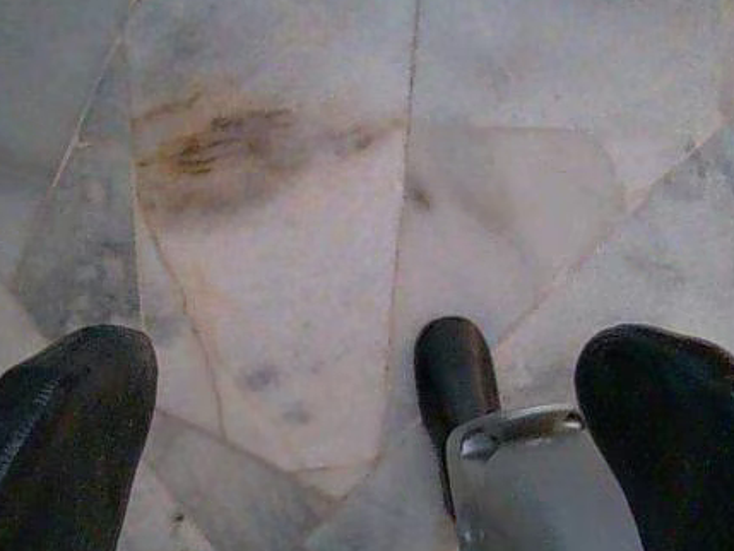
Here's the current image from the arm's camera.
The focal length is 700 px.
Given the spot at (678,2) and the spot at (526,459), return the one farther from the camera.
the spot at (678,2)
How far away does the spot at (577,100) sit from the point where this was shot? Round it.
about 65 cm
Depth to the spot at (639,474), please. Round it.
about 9 cm
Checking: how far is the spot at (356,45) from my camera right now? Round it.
about 65 cm
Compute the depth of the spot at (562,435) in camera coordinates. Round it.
about 30 cm
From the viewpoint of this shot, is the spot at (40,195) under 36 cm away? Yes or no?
no
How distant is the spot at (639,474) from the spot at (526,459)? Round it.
about 21 cm
